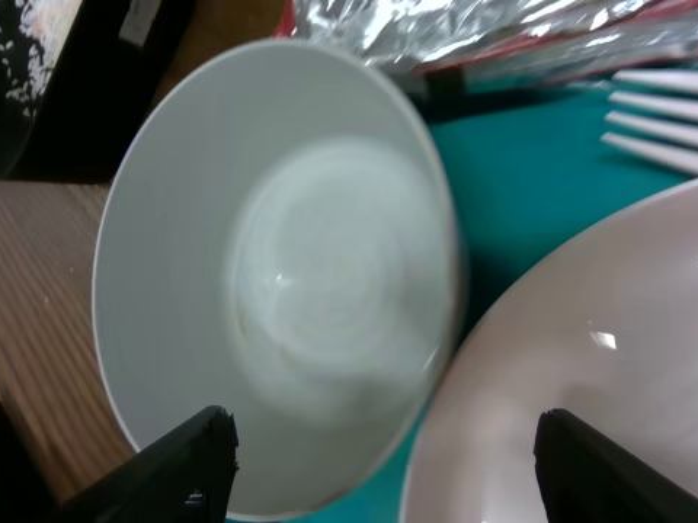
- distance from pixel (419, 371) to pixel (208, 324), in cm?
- 8.2 cm
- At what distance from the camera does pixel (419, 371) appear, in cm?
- 14.1 cm
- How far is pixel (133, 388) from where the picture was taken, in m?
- 0.147 m
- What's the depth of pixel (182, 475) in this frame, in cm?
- 7.4 cm
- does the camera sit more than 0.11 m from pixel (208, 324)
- yes
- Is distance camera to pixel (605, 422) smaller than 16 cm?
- yes
